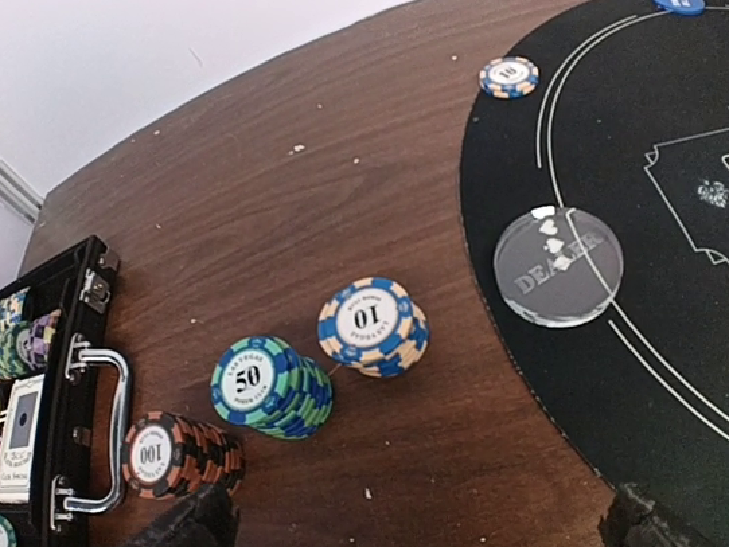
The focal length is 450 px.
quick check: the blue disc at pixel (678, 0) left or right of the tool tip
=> Right.
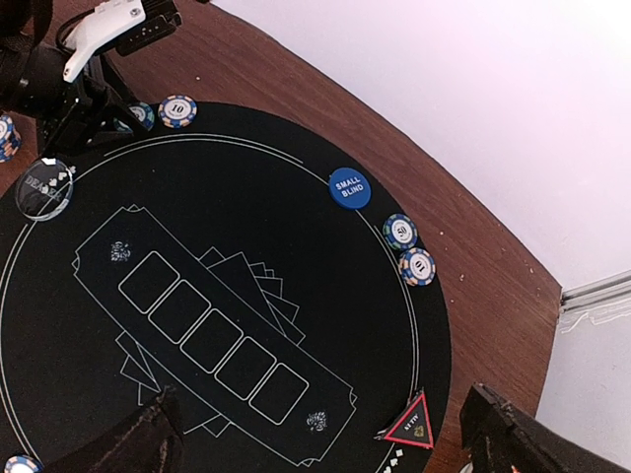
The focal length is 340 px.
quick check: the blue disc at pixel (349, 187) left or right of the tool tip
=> Right.
